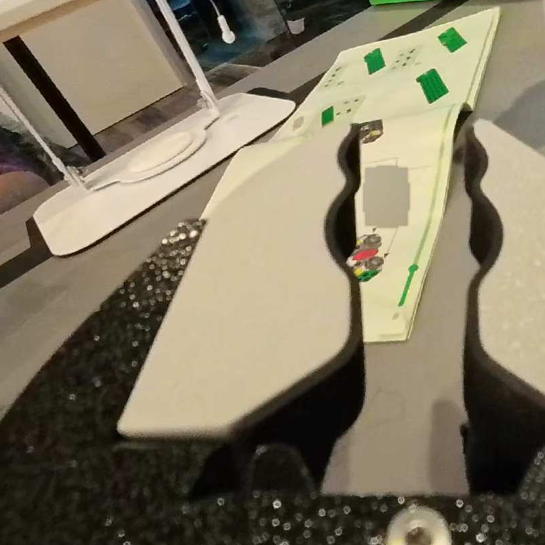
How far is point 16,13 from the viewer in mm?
413

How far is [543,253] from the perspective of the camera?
0.081m

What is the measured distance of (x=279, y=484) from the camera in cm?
6.4

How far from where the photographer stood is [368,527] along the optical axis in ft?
0.182

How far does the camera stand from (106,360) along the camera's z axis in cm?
8.1

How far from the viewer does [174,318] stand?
0.278 feet

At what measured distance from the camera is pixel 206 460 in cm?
6.9

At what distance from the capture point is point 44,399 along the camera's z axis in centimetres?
7.9

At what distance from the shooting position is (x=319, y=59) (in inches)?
23.19
